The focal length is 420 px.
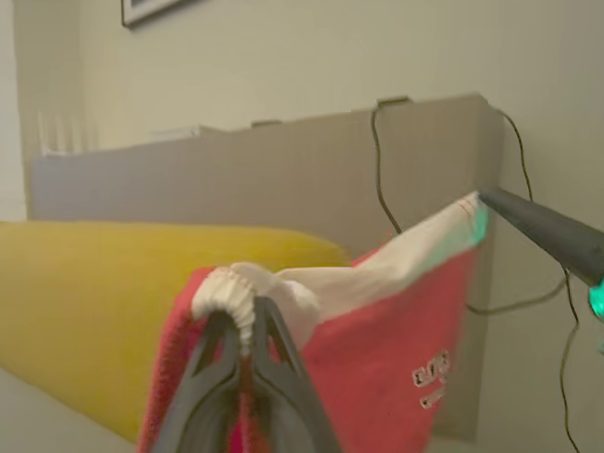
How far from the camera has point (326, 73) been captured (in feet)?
3.664

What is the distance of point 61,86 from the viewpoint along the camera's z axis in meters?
1.559

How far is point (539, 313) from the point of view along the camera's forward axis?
0.859m

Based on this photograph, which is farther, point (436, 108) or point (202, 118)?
point (202, 118)

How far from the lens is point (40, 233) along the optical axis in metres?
0.930

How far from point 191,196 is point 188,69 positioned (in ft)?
1.844

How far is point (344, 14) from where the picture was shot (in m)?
1.091

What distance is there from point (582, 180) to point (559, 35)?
275mm

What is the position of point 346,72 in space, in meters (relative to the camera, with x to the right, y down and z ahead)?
(0.105, -0.373, 1.088)

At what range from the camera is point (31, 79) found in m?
1.467

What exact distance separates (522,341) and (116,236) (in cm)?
82.9

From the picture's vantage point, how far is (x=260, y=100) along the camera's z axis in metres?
1.219

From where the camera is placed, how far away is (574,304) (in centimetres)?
82.8

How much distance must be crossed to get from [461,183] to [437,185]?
35 mm

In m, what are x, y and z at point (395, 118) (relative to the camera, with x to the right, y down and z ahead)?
(0.154, -0.178, 0.748)

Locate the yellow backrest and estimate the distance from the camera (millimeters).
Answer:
(79, 290), 743 millimeters

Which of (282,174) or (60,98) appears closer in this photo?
(282,174)

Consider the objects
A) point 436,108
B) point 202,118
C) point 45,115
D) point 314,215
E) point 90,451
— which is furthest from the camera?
point 45,115

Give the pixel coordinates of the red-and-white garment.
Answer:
[377,350]
